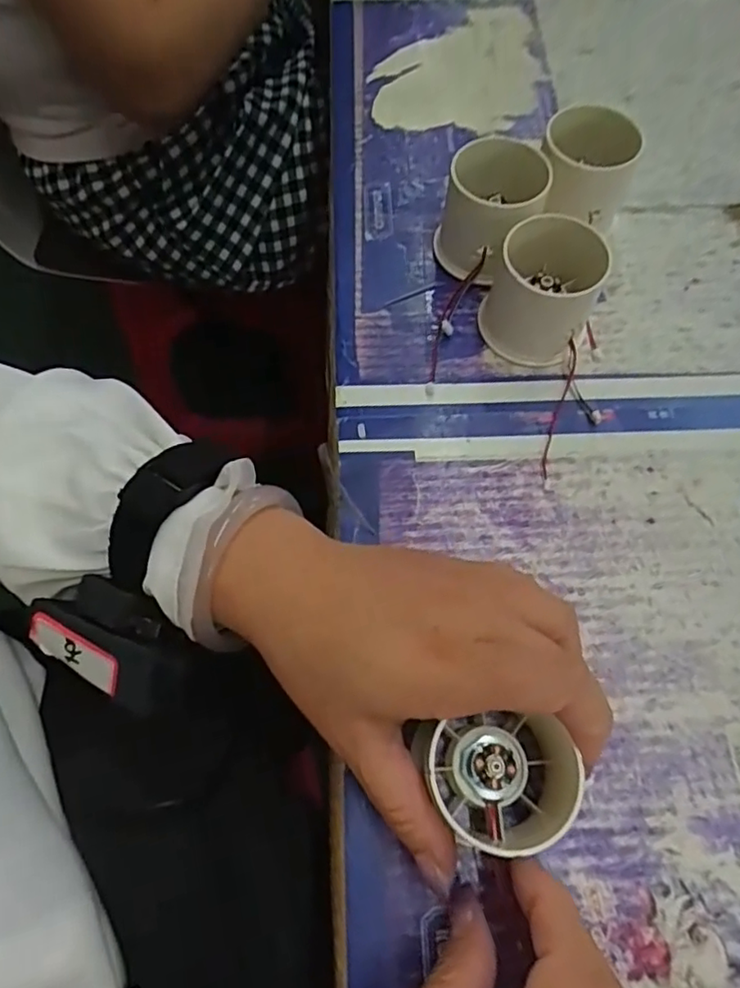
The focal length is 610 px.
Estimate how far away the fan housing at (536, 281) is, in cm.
30.7
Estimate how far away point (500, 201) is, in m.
0.297
